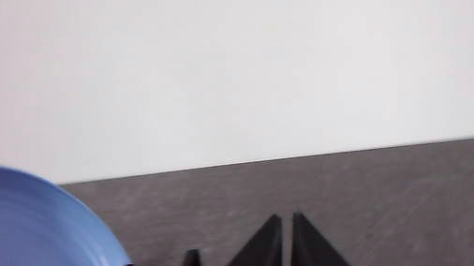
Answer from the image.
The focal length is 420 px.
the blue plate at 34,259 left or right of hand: left
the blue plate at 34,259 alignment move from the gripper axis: left 7.8 inches and down 5.7 inches
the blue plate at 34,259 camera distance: 13.1 inches
